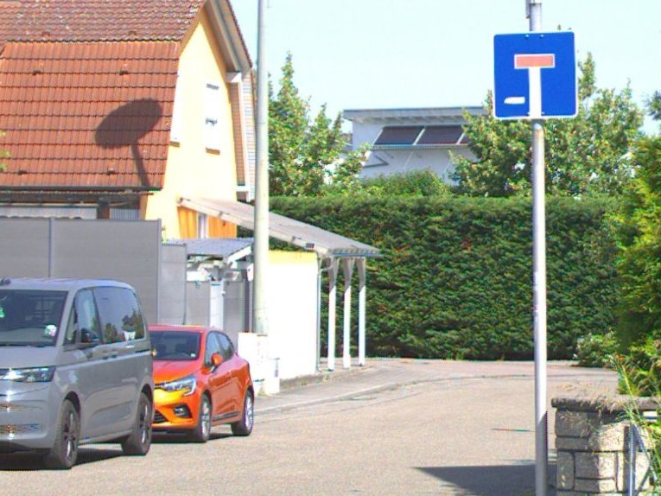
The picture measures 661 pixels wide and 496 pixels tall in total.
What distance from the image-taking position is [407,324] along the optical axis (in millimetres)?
76934

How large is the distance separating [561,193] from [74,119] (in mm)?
20291

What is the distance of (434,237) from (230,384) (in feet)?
134

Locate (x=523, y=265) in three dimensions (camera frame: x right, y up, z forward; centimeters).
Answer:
(496, -45, 7592)

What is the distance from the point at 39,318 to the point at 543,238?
43.8 metres

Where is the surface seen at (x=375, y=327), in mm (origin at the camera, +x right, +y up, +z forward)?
(1007, -1768, 65811)

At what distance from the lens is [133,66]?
6006 cm

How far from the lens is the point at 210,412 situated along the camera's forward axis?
35.4 m

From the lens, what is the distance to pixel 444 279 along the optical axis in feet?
251

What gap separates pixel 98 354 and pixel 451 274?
155 feet

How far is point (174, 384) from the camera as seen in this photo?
32.8 m

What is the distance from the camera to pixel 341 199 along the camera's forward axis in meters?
76.9

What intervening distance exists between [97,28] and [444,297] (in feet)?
59.9

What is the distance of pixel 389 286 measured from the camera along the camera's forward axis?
6767cm

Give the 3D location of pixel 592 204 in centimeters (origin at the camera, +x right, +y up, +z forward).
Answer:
(667, 110, 7533)

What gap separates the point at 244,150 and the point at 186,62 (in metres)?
6.58

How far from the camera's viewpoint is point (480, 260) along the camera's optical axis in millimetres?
76192

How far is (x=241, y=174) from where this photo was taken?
216 feet
